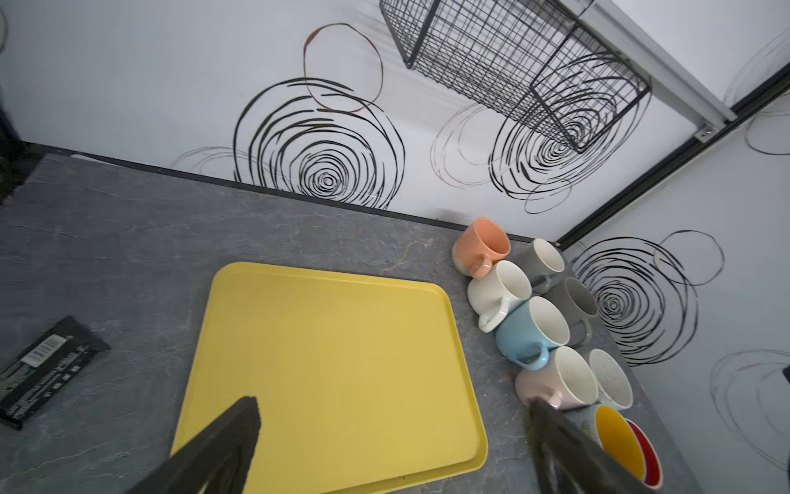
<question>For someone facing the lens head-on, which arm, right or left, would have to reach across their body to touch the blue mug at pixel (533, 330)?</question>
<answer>right</answer>
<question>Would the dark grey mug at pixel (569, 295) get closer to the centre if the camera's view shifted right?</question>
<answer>yes</answer>
